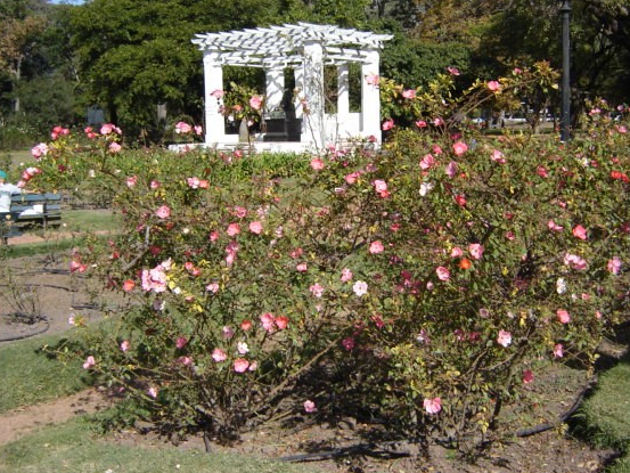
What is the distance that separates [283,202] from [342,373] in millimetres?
1105

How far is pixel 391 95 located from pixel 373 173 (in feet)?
2.54

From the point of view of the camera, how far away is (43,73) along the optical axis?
55617 millimetres

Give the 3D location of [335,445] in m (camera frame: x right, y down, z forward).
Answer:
(0.11, 1.13, 3.96)

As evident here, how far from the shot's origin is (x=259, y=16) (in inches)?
1033

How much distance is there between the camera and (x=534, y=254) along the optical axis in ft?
11.2

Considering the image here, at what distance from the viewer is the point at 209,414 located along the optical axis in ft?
12.7

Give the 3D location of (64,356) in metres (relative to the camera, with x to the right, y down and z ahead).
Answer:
(-1.36, 0.65, 4.00)

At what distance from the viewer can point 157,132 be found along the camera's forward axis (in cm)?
2750

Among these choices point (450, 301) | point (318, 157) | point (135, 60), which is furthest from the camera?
point (135, 60)

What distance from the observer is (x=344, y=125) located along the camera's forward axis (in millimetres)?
20046

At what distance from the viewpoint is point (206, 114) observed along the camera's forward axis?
20.5 m

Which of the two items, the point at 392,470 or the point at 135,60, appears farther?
the point at 135,60

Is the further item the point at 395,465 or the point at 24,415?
the point at 24,415

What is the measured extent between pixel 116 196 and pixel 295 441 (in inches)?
65.3

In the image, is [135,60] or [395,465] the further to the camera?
[135,60]

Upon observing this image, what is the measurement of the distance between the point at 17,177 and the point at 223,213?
9.88 meters

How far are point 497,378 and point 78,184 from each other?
2732 millimetres

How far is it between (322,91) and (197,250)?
10.9m

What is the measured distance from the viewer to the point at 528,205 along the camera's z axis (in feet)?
10.9

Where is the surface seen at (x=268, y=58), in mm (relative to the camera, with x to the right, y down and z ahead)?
(-1286, -4902, 20239)

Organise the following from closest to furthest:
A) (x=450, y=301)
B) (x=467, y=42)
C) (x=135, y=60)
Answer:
1. (x=450, y=301)
2. (x=135, y=60)
3. (x=467, y=42)

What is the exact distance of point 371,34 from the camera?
18.4 m
